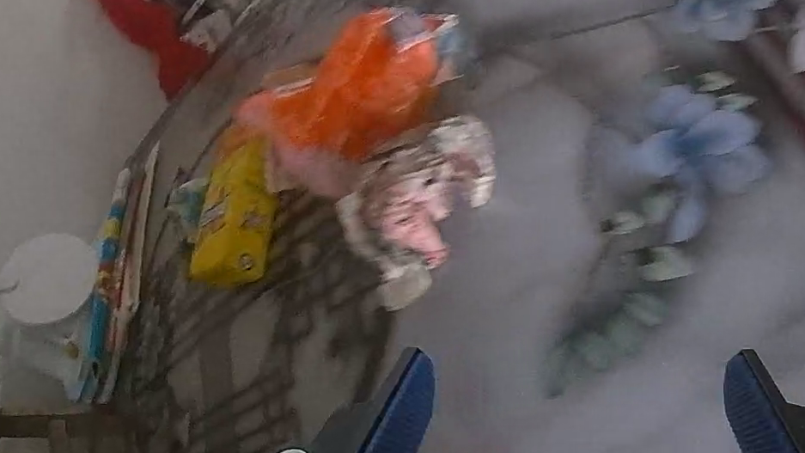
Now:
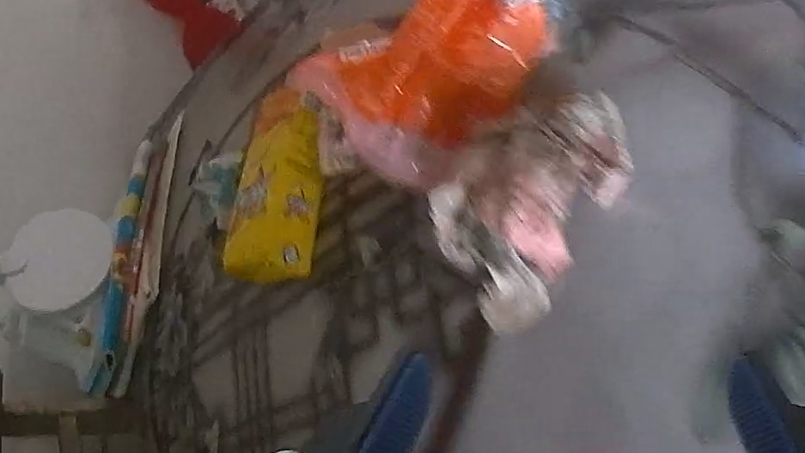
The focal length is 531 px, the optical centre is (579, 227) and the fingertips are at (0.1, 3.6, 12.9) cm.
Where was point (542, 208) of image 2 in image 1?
[419, 210]
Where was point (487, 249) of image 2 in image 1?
[381, 246]
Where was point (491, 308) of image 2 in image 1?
[387, 293]
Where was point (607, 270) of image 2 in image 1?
[478, 258]
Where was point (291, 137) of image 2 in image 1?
[248, 162]
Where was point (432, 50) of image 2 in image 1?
[342, 87]
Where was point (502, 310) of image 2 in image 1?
[394, 295]
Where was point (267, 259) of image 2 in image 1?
[227, 266]
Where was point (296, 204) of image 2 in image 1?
[252, 219]
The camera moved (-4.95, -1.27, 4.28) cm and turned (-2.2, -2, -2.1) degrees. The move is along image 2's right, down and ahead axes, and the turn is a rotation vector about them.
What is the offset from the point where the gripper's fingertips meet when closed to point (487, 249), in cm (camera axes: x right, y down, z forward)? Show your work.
Match in image 1: (381, 246)
Lens distortion: too large to triangulate
Depth by eye ~ 18.6 cm
Right of the camera = (x - centre x) * depth / focal length = (487 - 579) * 18.6 / 531 = -3.2 cm
Down from the camera = (y - centre y) * depth / focal length = (249 - 227) * 18.6 / 531 = 0.8 cm
Offset = (right, down, depth) - fingertips = (-3.2, 0.8, 18.6) - (0.1, 3.6, 12.9) = (-3.3, -2.8, 5.7) cm
Is that point where the fingertips would close? no
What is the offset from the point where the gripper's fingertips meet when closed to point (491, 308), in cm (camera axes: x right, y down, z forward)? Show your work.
Match in image 1: (387, 293)
Lens distortion: too large to triangulate
Depth by eye ~ 20.5 cm
Right of the camera = (x - centre x) * depth / focal length = (491 - 579) * 20.5 / 531 = -3.4 cm
Down from the camera = (y - centre y) * depth / focal length = (308 - 227) * 20.5 / 531 = 3.1 cm
Offset = (right, down, depth) - fingertips = (-3.4, 3.1, 20.5) - (0.1, 3.6, 12.9) = (-3.5, -0.5, 7.6) cm
Is that point where the fingertips would close? no
